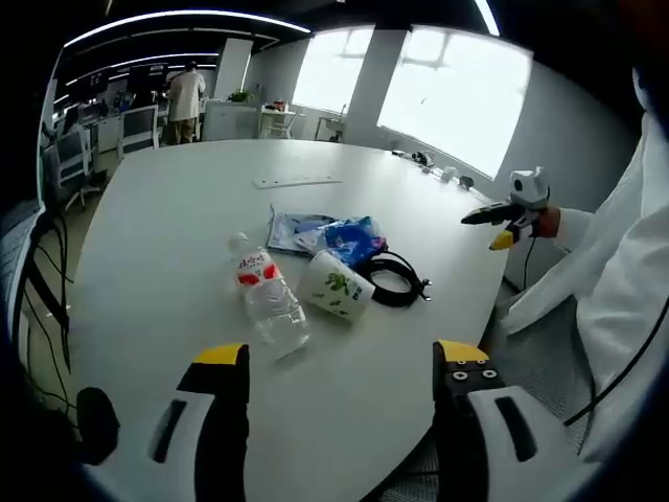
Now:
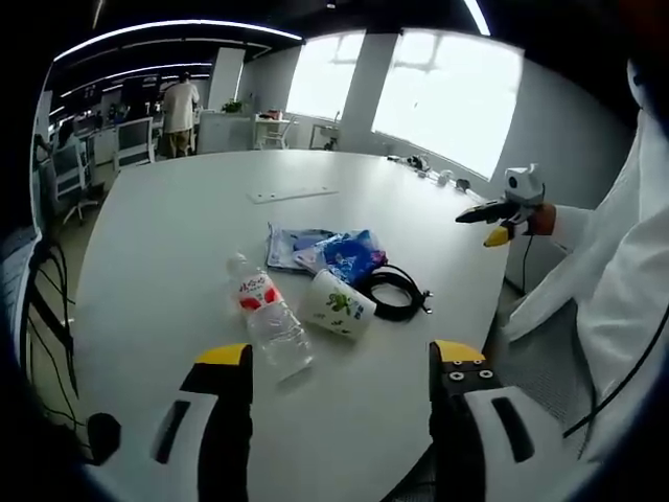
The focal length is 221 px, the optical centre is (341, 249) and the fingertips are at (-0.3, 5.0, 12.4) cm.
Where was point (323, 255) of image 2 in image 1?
[324, 238]
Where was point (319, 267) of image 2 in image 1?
[319, 248]
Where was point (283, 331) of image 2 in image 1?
[281, 307]
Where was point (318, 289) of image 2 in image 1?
[317, 269]
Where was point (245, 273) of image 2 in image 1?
[245, 251]
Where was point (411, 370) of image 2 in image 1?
[408, 356]
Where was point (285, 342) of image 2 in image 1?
[283, 318]
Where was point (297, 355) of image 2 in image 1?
[294, 333]
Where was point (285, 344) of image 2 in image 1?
[283, 321]
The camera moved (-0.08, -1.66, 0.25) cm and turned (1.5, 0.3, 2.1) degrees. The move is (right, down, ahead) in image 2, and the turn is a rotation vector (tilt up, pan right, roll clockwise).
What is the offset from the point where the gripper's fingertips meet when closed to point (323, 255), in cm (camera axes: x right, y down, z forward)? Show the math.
Match in image 1: (324, 238)
Lens distortion: too large to triangulate
Depth ≈ 33.4 cm
Right of the camera = (x - centre x) × depth / focal length = (323 - 341) × 33.4 / 221 = -2.7 cm
Down from the camera = (y - centre y) × depth / focal length = (255 - 249) × 33.4 / 221 = 0.9 cm
Offset = (right, down, depth) - fingertips = (-2.7, 0.9, 33.4) - (-0.3, 5.0, 12.4) = (-2.4, -4.1, 21.0) cm
Between the fingers? no
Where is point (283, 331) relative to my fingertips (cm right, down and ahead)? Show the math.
Match in image 1: (281, 307)
Lens distortion: too large to triangulate
Depth ≈ 21.5 cm
Right of the camera ≈ -6.0 cm
Down from the camera ≈ 8.6 cm
Offset = (right, down, depth) - fingertips = (-6.0, 8.6, 21.5) - (-0.3, 5.0, 12.4) = (-5.7, 3.6, 9.1) cm
Between the fingers? no
